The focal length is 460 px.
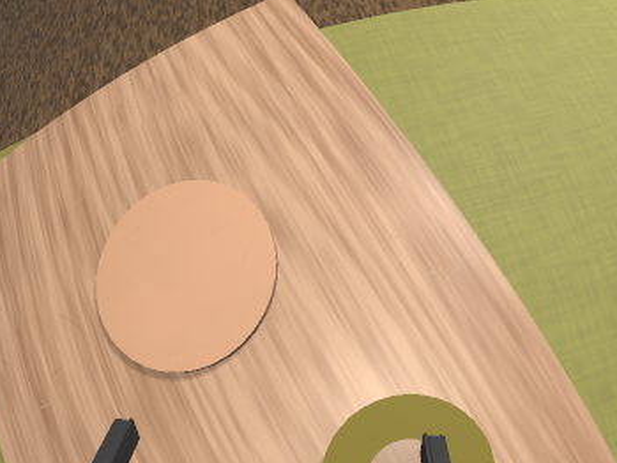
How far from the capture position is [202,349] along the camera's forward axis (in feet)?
0.638

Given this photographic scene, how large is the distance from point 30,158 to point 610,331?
0.344 metres

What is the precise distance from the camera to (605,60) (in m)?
0.228

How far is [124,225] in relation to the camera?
0.737 ft

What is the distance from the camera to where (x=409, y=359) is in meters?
0.183

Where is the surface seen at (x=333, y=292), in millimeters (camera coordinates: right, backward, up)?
(11, -199, -27)

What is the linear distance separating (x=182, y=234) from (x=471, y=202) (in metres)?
0.138

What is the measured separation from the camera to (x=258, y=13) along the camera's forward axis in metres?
0.274

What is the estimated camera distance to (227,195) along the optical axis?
0.221 metres

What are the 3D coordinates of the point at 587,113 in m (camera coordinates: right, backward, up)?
(0.152, -0.216, 0.068)

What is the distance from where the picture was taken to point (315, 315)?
0.197 m

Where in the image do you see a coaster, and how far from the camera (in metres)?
[186,276], 0.208 metres

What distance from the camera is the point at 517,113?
221 mm
